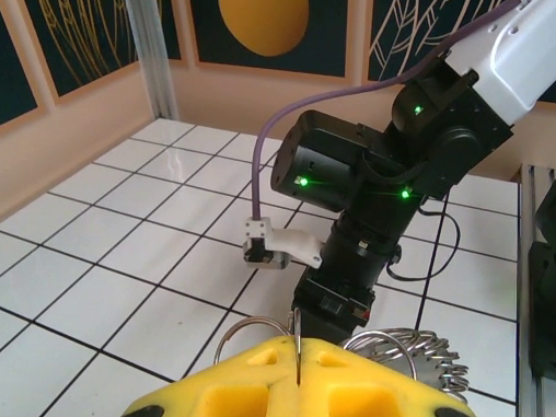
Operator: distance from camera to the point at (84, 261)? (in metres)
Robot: 0.572 metres.
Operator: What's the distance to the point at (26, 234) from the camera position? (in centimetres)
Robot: 62.2 centimetres.
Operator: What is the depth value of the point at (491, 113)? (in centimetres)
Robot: 28.8 centimetres.
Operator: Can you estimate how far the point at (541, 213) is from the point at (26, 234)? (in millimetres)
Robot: 655 millimetres.
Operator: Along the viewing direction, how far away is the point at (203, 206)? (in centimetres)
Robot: 66.0 centimetres.
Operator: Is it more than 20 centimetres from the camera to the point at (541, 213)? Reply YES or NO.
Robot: YES.
